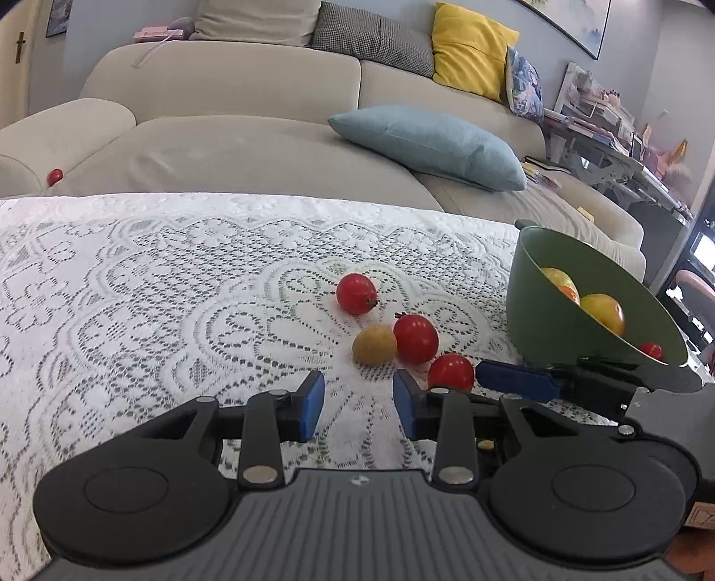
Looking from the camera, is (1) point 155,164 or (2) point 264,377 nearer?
(2) point 264,377

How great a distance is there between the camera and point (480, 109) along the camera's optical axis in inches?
45.55

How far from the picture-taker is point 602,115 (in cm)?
126.7

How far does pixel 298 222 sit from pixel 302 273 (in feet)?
0.32

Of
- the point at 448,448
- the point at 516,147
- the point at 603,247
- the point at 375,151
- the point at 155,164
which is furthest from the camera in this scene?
the point at 516,147

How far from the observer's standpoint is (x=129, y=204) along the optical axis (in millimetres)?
313

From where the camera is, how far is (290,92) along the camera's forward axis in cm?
91.6

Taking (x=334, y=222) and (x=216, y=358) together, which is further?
(x=334, y=222)

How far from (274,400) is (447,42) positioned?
145.9 cm

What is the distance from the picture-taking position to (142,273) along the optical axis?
231 mm

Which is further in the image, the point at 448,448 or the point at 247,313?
the point at 247,313

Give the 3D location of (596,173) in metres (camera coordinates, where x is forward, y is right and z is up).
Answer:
(1.270, 1.186, 0.627)

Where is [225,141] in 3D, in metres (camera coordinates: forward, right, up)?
(0.536, -0.251, 0.294)

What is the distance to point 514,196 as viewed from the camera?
0.72 m

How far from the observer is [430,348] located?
21.6 cm

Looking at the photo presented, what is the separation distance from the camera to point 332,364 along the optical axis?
0.21m

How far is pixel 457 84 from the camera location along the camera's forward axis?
1.09 meters

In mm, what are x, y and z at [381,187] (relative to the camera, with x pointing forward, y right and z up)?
(539, 37, 186)

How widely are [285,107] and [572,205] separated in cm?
106.0

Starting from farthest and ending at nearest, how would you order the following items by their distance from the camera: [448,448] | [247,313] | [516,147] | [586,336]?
1. [516,147]
2. [247,313]
3. [586,336]
4. [448,448]

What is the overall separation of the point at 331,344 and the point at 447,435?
0.493 ft

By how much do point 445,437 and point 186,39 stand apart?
132.4cm

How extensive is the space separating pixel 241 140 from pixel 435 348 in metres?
0.55
